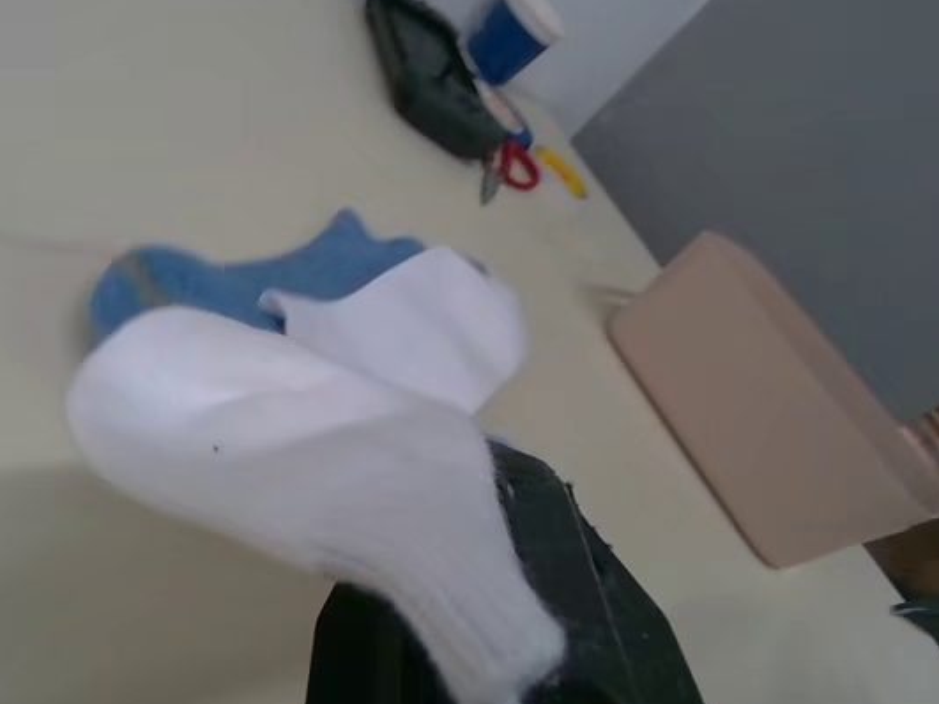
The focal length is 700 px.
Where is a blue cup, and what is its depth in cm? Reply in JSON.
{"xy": [522, 27], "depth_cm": 67.0}
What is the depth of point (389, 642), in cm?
6.2
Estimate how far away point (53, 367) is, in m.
0.198
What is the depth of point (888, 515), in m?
0.416
